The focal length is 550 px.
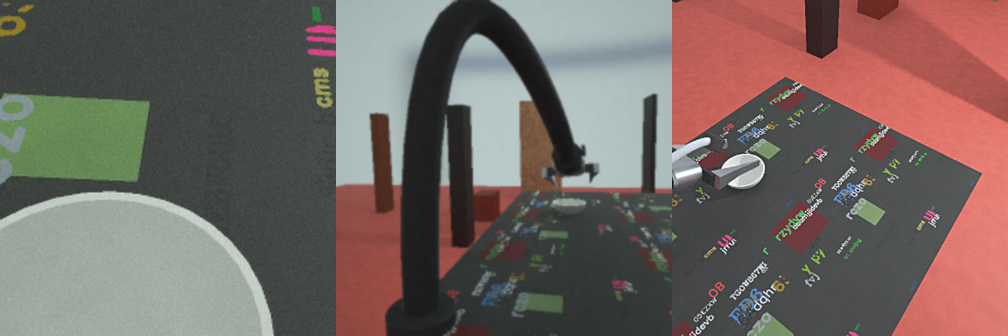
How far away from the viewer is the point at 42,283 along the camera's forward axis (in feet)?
0.614

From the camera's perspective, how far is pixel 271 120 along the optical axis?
9.62 inches

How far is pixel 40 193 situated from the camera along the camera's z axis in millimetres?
224

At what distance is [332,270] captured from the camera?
0.197 meters

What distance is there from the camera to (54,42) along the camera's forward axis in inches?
11.03

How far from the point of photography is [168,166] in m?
0.230
